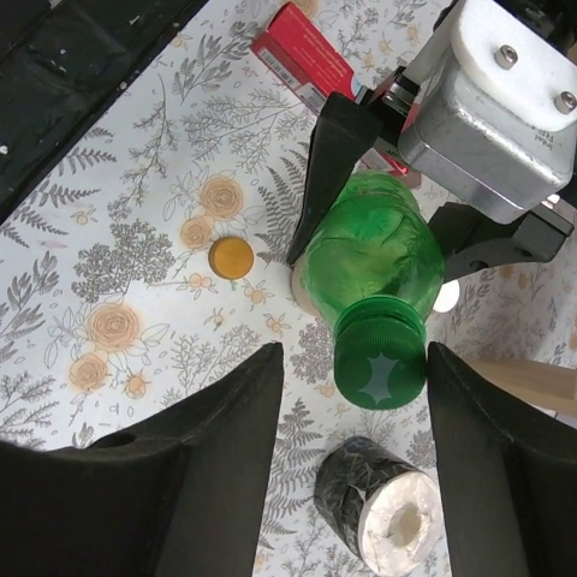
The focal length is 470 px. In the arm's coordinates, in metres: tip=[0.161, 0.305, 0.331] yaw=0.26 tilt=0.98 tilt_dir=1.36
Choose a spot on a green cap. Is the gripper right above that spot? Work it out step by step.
Green cap: at (380, 331)
Spot straight below the gripper: (354, 354)
Gap right in the image ≈ 0.004 m
Gap up in the image ≈ 0.007 m
Image right, in the arm's axes = (cos(yaw), sin(yaw)) = (cos(0.26), sin(0.26)) = (0.966, 0.257)
Image up, in the arm's axes = (-sin(yaw), cos(yaw)) = (-0.257, 0.966)
Move = gap right × image right + gap up × image up = 0.004 × (0.966, 0.257) + 0.007 × (-0.257, 0.966) = (0.002, 0.008) m
Goal = tip + move = (0.161, 0.305) + (0.002, 0.008) = (0.163, 0.313) m
Distance to move = √(0.002² + 0.008²) = 0.008 m
Lined up (within 0.02 m)? 0.008 < 0.02, so yes
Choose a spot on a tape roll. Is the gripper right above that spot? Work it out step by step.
Tape roll: at (378, 501)
Spot straight below the gripper: (354, 354)
Gap right in the image ≈ 0.166 m
Gap up in the image ≈ -0.182 m
Image right, in the arm's axes = (cos(yaw), sin(yaw)) = (cos(0.26), sin(0.26)) = (0.966, 0.257)
Image up, in the arm's axes = (-sin(yaw), cos(yaw)) = (-0.257, 0.966)
Move = gap right × image right + gap up × image up = 0.166 × (0.966, 0.257) + (-0.182) × (-0.257, 0.966) = (0.207, -0.133) m
Goal = tip + move = (0.161, 0.305) + (0.207, -0.133) = (0.368, 0.172) m
Distance to move = √(0.207² + (-0.133)²) = 0.246 m
Lined up (within 0.02 m)? 0.246 ≥ 0.02, so no
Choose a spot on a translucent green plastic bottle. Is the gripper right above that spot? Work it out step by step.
Translucent green plastic bottle: at (373, 261)
Spot straight below the gripper: (354, 354)
Gap right in the image ≈ 0.025 m
Gap up in the image ≈ 0.029 m
Image right, in the arm's axes = (cos(yaw), sin(yaw)) = (cos(0.26), sin(0.26)) = (0.966, 0.257)
Image up, in the arm's axes = (-sin(yaw), cos(yaw)) = (-0.257, 0.966)
Move = gap right × image right + gap up × image up = 0.025 × (0.966, 0.257) + 0.029 × (-0.257, 0.966) = (0.017, 0.034) m
Goal = tip + move = (0.161, 0.305) + (0.017, 0.034) = (0.178, 0.339) m
Distance to move = √(0.017² + 0.034²) = 0.038 m
Lined up (within 0.02 m)? 0.038 ≥ 0.02, so no
